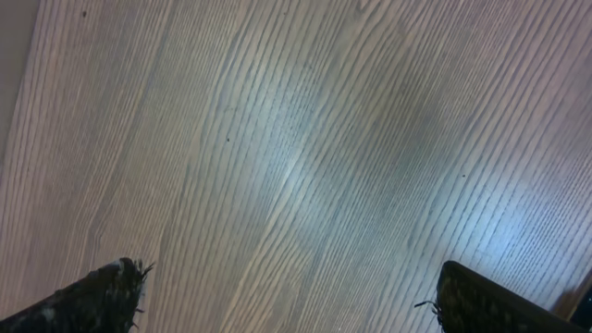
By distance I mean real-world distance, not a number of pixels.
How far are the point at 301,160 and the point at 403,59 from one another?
161 millimetres

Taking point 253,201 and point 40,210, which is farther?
point 40,210

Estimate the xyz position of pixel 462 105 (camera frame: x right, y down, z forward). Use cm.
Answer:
(18.7, -6.6, 32.9)

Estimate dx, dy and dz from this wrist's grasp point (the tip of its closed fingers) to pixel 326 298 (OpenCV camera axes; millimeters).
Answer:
(43, 134, 286)

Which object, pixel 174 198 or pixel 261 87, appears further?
pixel 174 198

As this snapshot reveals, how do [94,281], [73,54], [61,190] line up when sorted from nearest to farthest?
[94,281] < [73,54] < [61,190]

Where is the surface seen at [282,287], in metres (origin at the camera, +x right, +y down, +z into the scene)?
(-0.014, 0.157, 0.386)

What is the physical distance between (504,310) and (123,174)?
0.427 meters

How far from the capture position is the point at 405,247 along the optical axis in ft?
1.176

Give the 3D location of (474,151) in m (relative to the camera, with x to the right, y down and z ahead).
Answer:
(0.202, -0.016, 0.334)

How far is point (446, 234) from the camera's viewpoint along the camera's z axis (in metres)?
0.350

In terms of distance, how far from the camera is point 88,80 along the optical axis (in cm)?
38.3

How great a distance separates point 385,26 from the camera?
329 millimetres

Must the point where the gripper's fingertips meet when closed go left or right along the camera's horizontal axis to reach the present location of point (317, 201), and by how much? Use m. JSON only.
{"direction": "right", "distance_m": 0.030}

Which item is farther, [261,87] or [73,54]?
[73,54]

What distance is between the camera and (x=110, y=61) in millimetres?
376

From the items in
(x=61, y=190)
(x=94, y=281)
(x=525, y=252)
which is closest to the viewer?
(x=94, y=281)

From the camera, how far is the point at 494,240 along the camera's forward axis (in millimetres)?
343

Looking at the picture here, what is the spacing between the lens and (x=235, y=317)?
402mm

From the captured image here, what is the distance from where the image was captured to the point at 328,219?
0.366m

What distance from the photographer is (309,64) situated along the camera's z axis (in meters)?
0.345

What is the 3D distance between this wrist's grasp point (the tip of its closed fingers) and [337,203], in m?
0.273

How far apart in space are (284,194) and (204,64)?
0.185m

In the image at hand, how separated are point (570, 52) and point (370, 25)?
0.206 metres

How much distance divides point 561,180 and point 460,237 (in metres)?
0.122

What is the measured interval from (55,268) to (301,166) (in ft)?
1.279

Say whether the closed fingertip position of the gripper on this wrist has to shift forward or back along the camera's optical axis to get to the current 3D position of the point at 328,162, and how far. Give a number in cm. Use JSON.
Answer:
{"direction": "forward", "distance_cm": 26.2}
